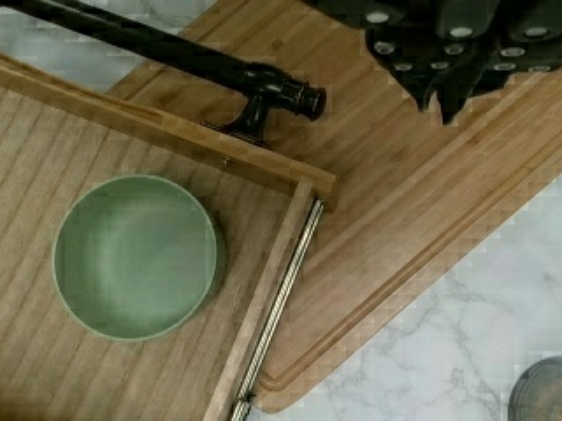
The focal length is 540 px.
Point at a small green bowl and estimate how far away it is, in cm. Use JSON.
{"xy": [136, 255], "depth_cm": 42.8}
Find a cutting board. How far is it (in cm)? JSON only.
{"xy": [443, 202], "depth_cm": 43.6}
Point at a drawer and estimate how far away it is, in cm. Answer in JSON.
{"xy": [6, 176], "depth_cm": 44.2}
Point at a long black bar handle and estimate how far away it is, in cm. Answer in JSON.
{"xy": [171, 48], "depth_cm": 38.2}
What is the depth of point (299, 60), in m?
0.457
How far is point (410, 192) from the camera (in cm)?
43.8
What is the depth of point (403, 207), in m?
0.436
